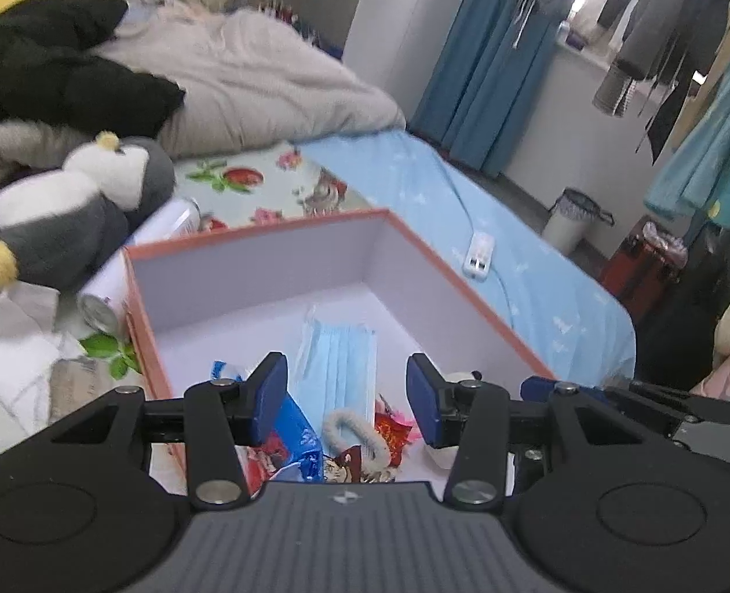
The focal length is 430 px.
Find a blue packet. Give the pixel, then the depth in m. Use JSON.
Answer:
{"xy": [300, 437], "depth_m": 0.296}

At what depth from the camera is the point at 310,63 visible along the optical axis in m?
1.02

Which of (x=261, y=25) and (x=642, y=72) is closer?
(x=642, y=72)

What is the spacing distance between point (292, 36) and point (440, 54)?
4.672 ft

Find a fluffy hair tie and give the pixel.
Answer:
(358, 426)

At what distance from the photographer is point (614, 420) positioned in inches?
3.17

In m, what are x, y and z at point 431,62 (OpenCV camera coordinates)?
(0.401, -1.345, 2.234)

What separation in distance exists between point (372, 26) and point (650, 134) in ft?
4.46

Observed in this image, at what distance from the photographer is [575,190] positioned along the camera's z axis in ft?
6.78

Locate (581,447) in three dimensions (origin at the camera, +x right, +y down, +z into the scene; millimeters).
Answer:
(41, 29, 70)

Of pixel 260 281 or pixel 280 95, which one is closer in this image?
pixel 260 281

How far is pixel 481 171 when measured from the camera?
8.027 feet

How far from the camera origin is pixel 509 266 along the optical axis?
725mm

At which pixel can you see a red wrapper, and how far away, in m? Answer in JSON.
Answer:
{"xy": [393, 429], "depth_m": 0.407}

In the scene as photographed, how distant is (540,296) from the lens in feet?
2.24

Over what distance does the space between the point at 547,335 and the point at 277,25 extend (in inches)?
45.98

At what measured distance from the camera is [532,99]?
6.836ft

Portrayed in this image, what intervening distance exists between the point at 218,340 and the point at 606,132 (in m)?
2.21

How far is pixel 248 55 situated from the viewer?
982mm

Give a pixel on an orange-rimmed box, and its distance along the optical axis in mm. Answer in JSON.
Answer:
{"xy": [257, 241], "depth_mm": 426}

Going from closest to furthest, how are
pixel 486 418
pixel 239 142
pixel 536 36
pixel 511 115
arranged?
pixel 486 418 → pixel 239 142 → pixel 536 36 → pixel 511 115
